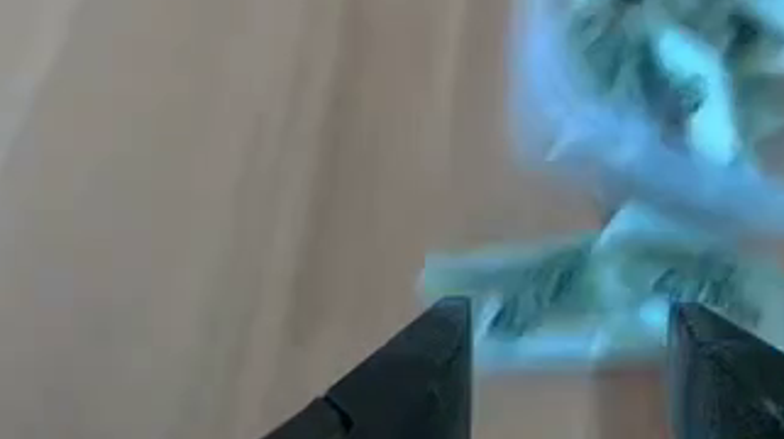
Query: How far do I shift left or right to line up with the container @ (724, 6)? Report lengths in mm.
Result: Looks like 45mm right.
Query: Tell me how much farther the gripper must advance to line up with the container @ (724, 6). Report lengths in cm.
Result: 11.3cm more.
